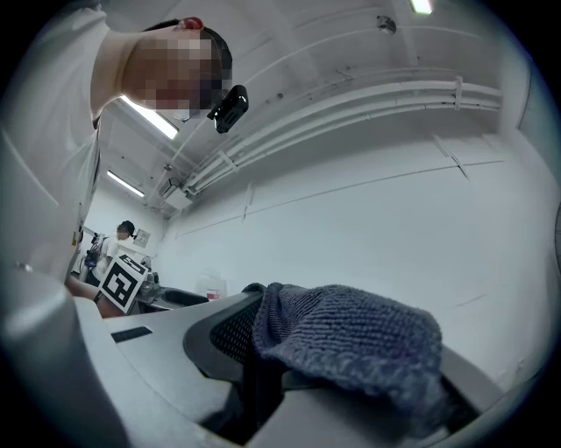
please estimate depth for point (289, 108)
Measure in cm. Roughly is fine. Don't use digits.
one hundred fifty-nine centimetres
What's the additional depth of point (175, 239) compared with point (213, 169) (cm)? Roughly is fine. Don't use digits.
ninety-one centimetres
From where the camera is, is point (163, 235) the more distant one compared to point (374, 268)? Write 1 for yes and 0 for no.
1
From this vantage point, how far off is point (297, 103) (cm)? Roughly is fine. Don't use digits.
one hundred fifty-three centimetres
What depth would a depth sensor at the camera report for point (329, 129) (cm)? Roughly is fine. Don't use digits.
one hundred fourteen centimetres
